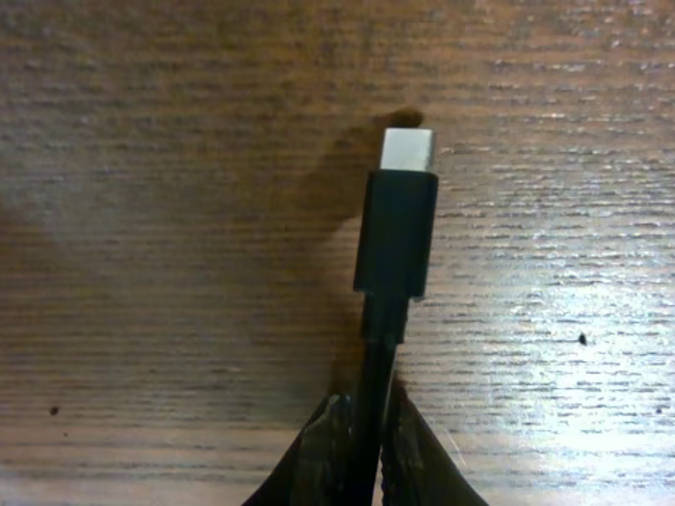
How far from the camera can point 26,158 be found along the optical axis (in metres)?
0.078

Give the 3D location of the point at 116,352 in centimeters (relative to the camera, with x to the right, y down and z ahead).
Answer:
(-4.4, 2.0, 9.4)

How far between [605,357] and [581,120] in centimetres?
4.8

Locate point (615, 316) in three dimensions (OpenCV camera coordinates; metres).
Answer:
(0.053, 0.012, 0.082)

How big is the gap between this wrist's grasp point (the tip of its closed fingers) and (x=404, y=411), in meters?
0.014

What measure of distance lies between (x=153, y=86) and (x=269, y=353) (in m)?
0.052

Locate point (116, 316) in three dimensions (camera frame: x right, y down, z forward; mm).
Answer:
(-42, 12, 90)

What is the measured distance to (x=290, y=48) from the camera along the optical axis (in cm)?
6.7

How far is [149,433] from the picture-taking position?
0.103m

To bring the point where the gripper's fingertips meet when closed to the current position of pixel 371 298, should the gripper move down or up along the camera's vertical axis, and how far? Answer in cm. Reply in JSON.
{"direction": "up", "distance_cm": 2.7}

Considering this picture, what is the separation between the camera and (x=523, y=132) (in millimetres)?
70

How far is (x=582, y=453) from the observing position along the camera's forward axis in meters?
0.098

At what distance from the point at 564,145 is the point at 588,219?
0.014m

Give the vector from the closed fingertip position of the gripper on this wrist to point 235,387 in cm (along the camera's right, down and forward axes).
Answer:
(-2.8, -0.7, 0.1)

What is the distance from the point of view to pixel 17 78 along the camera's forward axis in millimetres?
72

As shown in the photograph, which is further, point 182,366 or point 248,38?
point 182,366

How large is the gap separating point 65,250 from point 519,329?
0.278ft

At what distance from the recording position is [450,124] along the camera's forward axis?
0.070 meters

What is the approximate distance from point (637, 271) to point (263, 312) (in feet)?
0.226

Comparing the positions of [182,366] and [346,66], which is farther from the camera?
[182,366]

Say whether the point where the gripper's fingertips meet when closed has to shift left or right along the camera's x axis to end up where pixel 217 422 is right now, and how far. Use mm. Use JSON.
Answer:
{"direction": "left", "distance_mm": 33}

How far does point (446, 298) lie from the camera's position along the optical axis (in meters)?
0.084

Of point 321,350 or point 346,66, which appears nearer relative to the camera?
point 346,66

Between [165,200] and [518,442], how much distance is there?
0.287ft

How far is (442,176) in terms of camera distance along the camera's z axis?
0.074 meters
